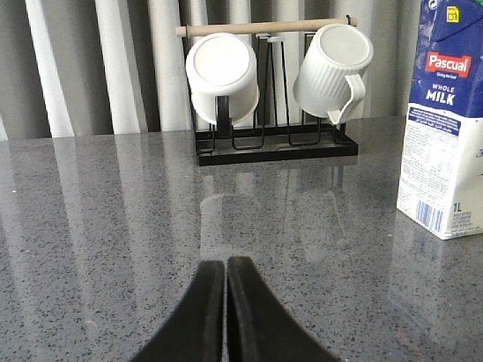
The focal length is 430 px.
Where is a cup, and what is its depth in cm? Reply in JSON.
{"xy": [329, 87], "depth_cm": 54.1}
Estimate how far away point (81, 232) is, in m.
0.428
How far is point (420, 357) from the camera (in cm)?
26.3
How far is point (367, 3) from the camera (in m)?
0.696
